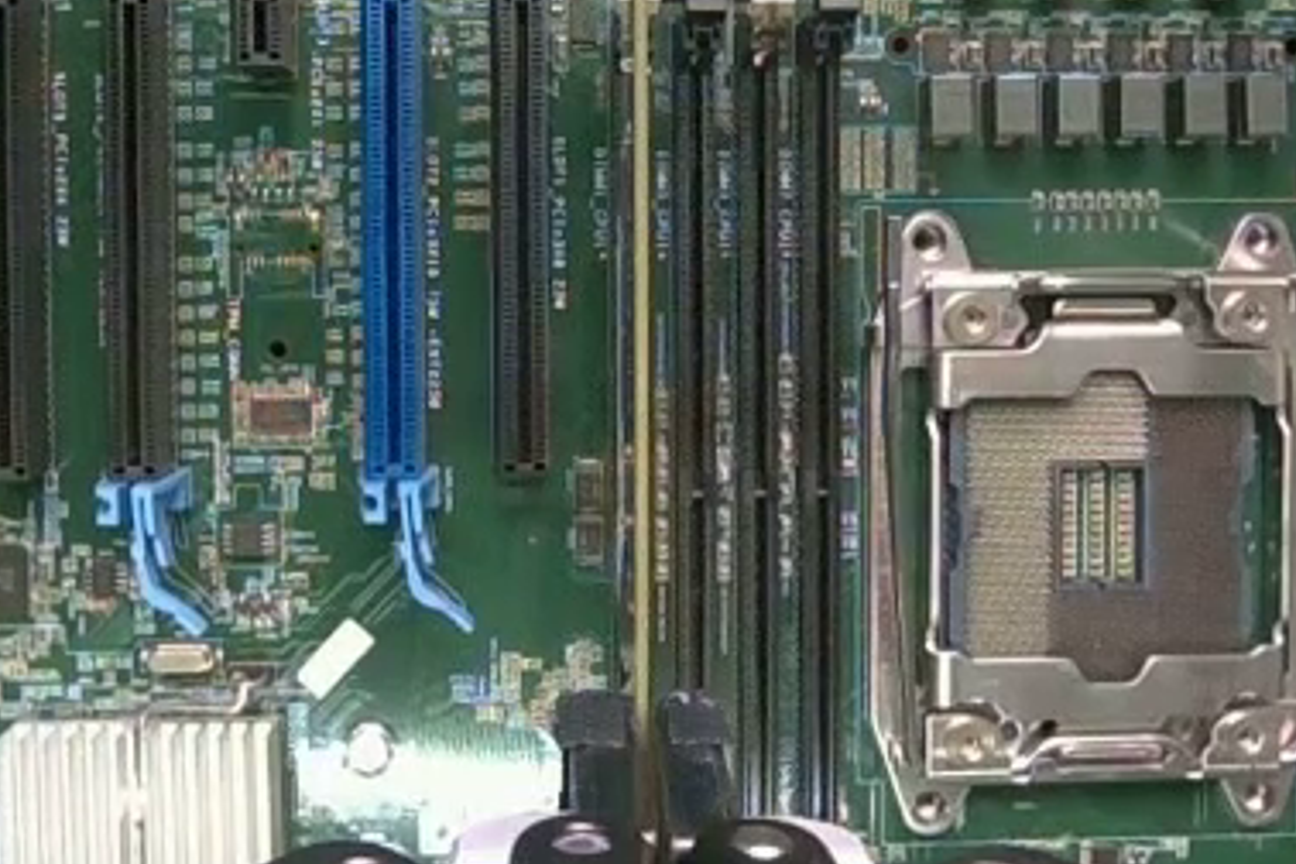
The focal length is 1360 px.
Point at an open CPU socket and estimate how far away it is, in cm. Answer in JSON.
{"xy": [1112, 512], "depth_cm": 22.6}
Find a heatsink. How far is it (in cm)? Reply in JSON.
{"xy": [132, 824], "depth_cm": 21.6}
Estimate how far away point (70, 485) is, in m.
0.224
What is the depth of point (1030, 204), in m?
0.227
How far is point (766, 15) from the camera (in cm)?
21.0
